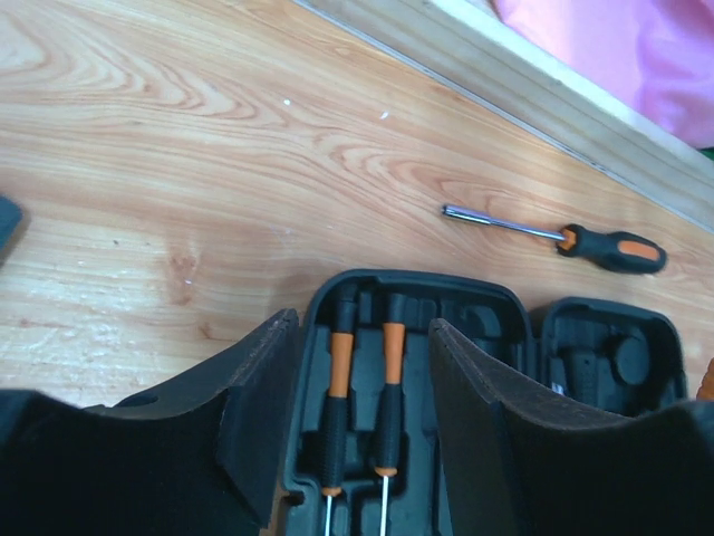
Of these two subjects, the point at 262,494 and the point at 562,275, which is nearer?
the point at 262,494

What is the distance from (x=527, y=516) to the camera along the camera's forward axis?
0.211 ft

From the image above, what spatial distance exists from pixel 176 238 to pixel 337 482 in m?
0.145

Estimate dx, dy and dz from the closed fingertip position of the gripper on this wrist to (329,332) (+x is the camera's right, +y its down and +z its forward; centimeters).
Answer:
(-1.7, 1.2, 7.1)

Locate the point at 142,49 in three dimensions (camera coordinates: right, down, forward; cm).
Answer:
(-11.7, -11.7, 22.7)

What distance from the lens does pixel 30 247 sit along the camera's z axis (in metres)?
0.195

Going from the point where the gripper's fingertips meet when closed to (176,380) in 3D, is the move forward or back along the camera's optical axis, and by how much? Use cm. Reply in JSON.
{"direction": "back", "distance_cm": 6.1}

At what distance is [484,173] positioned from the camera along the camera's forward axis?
31.0 cm

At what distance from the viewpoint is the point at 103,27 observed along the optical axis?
22.1 cm

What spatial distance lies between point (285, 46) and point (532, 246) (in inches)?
8.48

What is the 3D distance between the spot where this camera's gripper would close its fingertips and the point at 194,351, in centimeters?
10.9

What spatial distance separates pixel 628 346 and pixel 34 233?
37.3 centimetres

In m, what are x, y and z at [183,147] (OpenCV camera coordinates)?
(-0.095, -0.065, 0.228)

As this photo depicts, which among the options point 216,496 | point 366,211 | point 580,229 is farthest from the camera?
point 580,229

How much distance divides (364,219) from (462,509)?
19.2 centimetres

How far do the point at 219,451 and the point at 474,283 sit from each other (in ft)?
0.659

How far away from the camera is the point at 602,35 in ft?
1.239

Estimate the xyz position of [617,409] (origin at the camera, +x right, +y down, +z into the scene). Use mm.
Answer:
(184, 100, 313)

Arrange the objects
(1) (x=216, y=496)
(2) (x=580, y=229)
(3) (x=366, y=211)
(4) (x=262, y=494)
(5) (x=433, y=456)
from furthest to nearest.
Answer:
(2) (x=580, y=229) → (3) (x=366, y=211) → (5) (x=433, y=456) → (4) (x=262, y=494) → (1) (x=216, y=496)

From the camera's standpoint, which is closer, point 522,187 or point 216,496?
point 216,496

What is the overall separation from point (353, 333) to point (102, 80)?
180 mm

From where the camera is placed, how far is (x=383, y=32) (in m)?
0.274

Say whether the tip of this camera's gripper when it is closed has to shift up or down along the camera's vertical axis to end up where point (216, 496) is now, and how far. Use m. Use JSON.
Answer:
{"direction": "down", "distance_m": 0.019}

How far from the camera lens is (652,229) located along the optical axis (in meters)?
0.380

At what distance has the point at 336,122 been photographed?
0.267m

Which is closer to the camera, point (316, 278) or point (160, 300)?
point (160, 300)

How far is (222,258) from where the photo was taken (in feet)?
0.750
